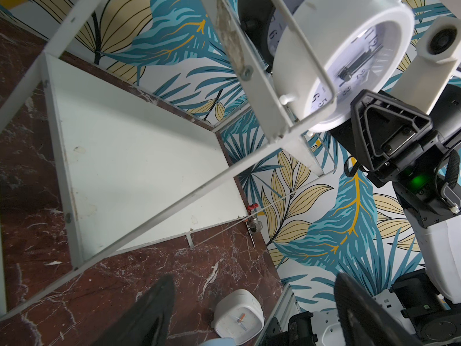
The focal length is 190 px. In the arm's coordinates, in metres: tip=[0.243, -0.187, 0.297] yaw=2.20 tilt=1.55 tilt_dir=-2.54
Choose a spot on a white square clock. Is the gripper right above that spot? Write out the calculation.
White square clock: pixel (238, 317)
Going straight down, the gripper lands: below the picture
Gap right in the picture ≈ 0.268 m
Gap up in the picture ≈ 0.155 m
Picture right, in the arm's axes = (cos(yaw), sin(yaw)) = (cos(2.20), sin(2.20)) = (-0.589, 0.808)
Picture up, in the arm's axes = (-sin(yaw), cos(yaw)) = (-0.808, -0.589)
Move = gap right × picture right + gap up × picture up = 0.268 × (-0.589, 0.808) + 0.155 × (-0.808, -0.589) = (-0.283, 0.125) m
New position = tip + move = (0.243, -0.187) + (-0.283, 0.125) = (-0.040, -0.062) m
Length of the move = √((-0.283)² + 0.125²) = 0.309 m
Lined up (within 0.02 m)? 0.309 ≥ 0.02, so no
